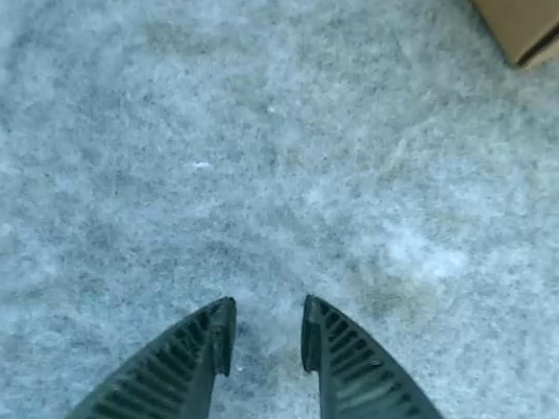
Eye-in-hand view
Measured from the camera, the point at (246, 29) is 15.2 cm away.
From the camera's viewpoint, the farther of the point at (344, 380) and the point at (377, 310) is the point at (377, 310).
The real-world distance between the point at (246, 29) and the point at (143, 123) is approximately 4.4 cm.
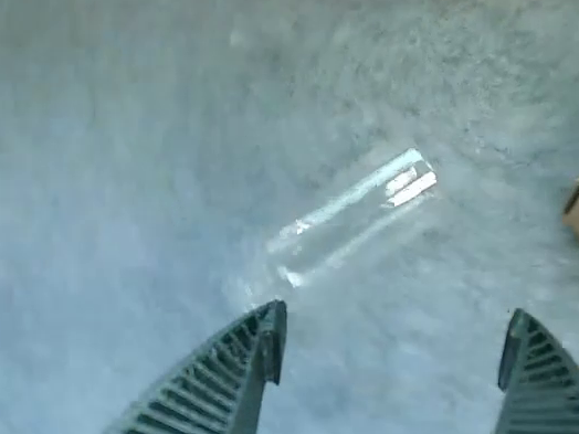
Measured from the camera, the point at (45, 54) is 36.7 cm away.
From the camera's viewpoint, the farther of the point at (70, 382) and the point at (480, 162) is the point at (70, 382).
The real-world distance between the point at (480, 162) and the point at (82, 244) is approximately 23.3 cm.
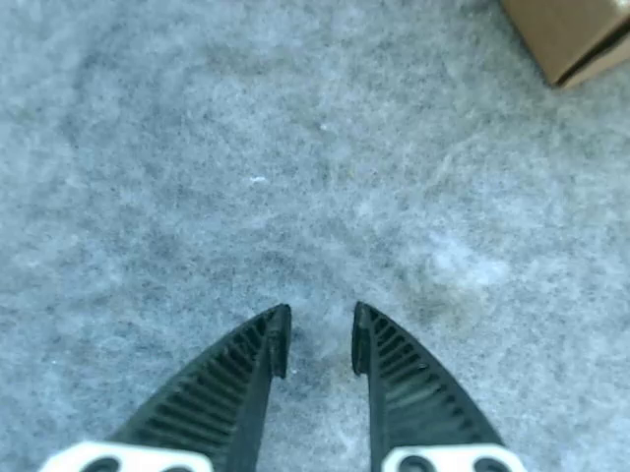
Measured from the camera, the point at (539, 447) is 13.4 cm away.
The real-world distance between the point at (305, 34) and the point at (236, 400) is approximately 11.9 cm.
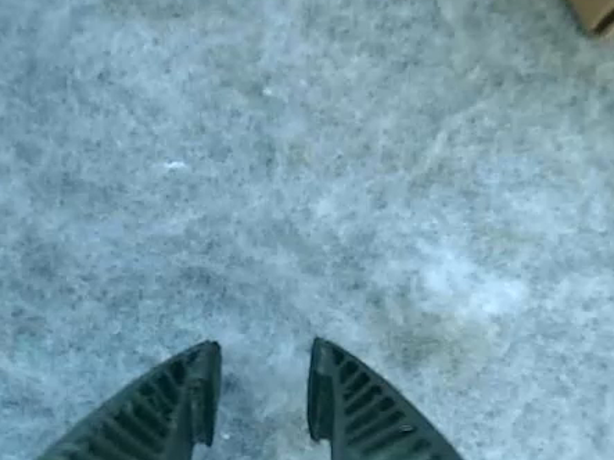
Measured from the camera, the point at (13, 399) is 13.2 cm away.
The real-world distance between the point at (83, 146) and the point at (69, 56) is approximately 2.2 cm.
